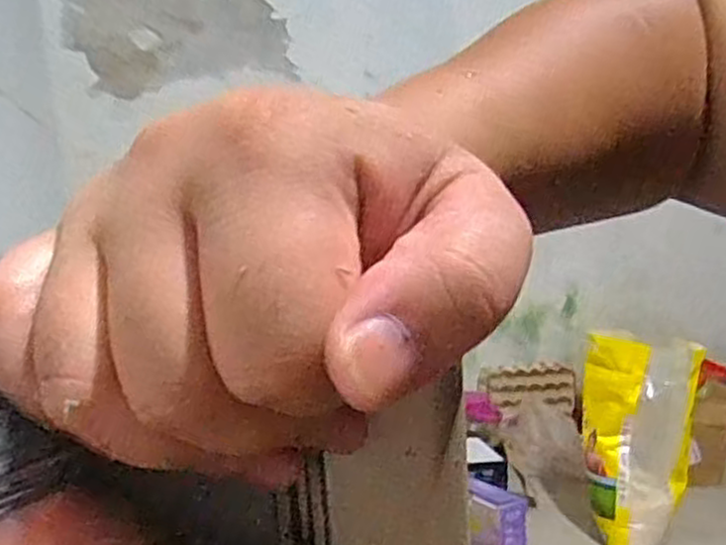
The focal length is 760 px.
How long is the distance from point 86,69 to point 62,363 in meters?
2.300

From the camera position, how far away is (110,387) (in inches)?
5.76

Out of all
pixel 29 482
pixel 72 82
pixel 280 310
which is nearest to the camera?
pixel 280 310

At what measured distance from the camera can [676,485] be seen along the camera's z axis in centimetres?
176.7

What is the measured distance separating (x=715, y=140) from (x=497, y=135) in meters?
0.154

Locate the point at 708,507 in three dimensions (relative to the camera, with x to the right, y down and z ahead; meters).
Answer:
(0.926, 0.627, 1.929)

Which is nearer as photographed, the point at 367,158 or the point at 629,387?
the point at 367,158

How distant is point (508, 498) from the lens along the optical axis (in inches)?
69.80

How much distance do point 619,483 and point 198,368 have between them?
1814 millimetres

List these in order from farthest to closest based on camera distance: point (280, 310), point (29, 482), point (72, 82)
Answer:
1. point (72, 82)
2. point (29, 482)
3. point (280, 310)

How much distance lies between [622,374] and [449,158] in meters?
1.746

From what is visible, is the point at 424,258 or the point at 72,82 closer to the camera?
the point at 424,258

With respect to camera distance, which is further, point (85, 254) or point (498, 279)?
point (85, 254)

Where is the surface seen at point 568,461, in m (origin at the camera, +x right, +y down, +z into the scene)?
(0.628, 0.575, 2.245)

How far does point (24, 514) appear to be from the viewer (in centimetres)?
15.3

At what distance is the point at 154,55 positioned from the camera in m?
2.318

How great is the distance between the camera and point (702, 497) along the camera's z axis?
1.983m

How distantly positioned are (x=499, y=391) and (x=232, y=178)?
92.70 inches

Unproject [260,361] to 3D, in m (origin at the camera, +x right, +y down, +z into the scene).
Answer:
(-0.017, 0.016, 0.133)

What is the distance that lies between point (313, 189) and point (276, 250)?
0.015 meters

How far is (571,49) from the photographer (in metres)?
0.293

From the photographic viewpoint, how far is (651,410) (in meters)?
1.768

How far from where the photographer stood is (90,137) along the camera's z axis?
226.4cm
